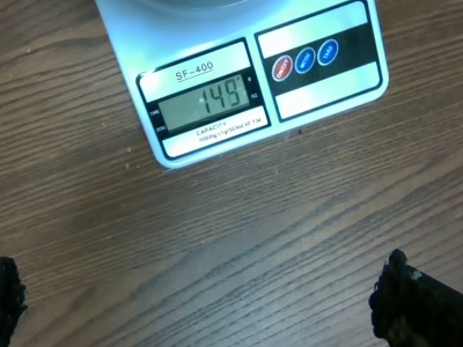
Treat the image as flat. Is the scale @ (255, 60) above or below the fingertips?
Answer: Above
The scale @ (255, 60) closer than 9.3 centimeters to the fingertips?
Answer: No
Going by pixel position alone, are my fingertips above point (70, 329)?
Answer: Yes
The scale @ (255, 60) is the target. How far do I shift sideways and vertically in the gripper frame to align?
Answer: Right by 2.9 centimeters, then up by 2.0 centimeters
